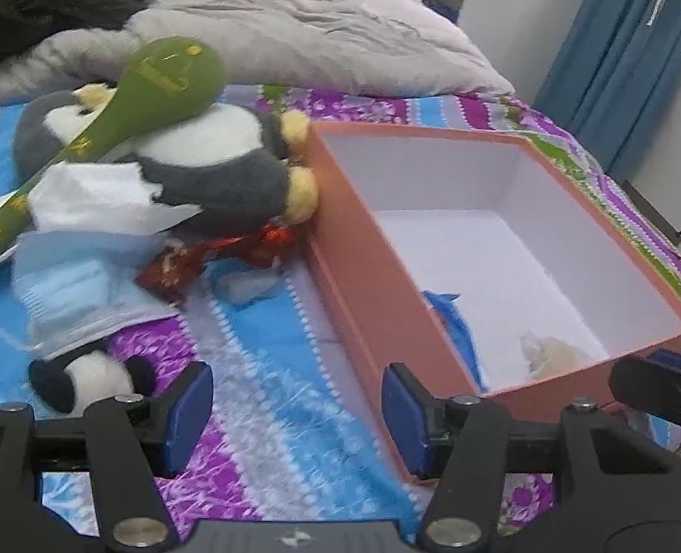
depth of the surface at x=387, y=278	40 cm
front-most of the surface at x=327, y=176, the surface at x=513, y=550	The surface at x=513, y=550
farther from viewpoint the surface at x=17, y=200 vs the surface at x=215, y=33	The surface at x=215, y=33
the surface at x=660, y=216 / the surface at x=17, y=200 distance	258 cm
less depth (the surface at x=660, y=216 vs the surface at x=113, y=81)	The surface at x=113, y=81
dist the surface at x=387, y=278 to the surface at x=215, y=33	51 cm
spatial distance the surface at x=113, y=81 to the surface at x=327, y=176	36 cm
